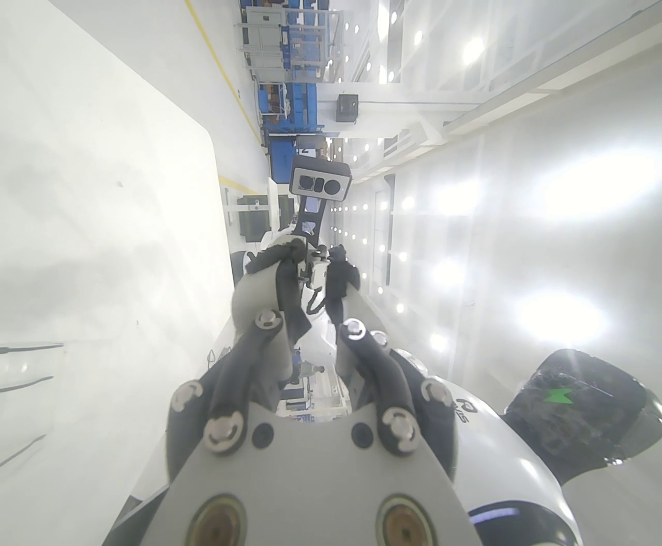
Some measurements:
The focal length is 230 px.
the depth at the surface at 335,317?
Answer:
I'd say 10.9 centimetres.
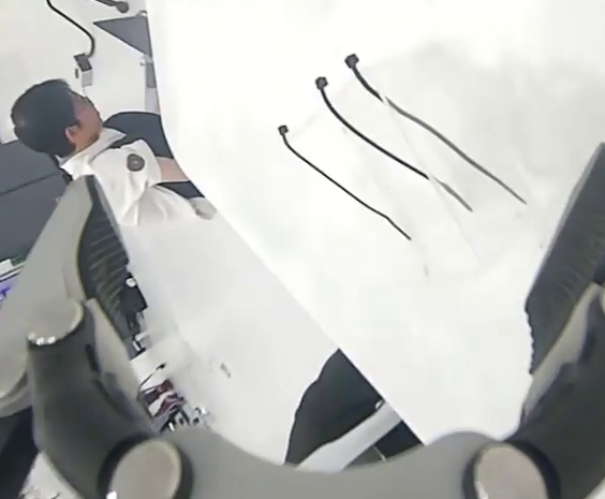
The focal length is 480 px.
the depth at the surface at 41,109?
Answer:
I'd say 140.8 centimetres.
